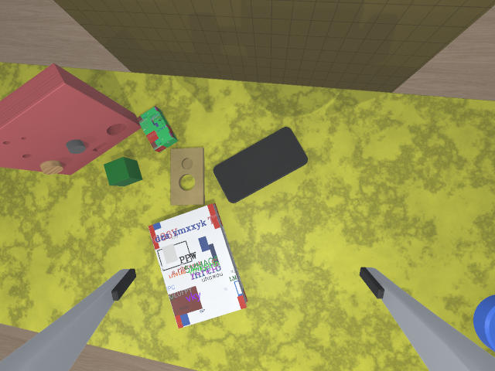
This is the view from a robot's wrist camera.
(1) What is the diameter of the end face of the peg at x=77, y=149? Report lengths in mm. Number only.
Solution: 23
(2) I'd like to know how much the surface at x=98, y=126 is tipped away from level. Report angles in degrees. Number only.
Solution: 90
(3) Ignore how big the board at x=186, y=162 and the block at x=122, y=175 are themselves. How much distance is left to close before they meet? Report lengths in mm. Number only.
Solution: 59
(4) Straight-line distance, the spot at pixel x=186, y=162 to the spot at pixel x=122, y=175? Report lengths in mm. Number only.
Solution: 107
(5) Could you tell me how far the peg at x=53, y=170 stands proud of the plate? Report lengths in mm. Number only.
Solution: 12
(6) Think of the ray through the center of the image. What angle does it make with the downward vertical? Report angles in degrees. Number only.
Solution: 7
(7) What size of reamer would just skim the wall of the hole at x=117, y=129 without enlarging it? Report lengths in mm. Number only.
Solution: 33
